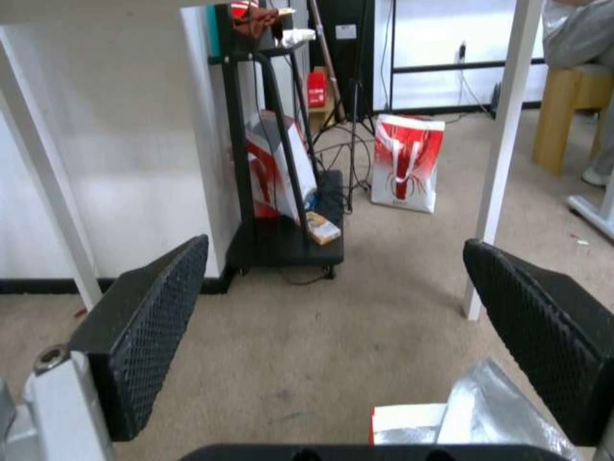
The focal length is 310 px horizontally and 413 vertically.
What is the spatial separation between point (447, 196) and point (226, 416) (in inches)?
50.56

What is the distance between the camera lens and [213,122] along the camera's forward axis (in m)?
1.018

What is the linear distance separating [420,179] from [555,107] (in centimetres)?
92.0

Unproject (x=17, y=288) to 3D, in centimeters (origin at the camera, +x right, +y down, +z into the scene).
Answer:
(-107.9, 16.0, 114.4)

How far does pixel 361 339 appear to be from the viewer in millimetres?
896

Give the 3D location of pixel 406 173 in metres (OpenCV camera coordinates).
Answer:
(0.432, -0.190, 1.378)

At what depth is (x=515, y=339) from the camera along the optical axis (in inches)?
3.74

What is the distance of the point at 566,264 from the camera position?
1.084 metres

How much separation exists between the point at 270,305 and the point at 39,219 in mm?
805

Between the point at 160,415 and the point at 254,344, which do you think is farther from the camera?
the point at 254,344

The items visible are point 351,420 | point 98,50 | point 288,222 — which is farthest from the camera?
point 288,222

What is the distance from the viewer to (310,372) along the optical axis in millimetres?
819

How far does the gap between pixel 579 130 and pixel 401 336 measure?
88.45 inches

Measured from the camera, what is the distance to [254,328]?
0.947 metres

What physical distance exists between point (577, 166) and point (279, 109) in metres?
1.763

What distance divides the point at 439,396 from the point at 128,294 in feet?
2.612

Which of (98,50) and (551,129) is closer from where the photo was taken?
(98,50)

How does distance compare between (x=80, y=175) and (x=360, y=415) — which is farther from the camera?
(x=80, y=175)

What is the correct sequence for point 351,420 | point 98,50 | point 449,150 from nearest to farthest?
1. point 351,420
2. point 98,50
3. point 449,150

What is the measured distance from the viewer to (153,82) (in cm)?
84.8

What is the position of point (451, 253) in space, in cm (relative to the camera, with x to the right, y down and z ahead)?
(54.3, 6.6, 118.0)

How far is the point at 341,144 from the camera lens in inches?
88.25

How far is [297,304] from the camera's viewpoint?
102.0 centimetres
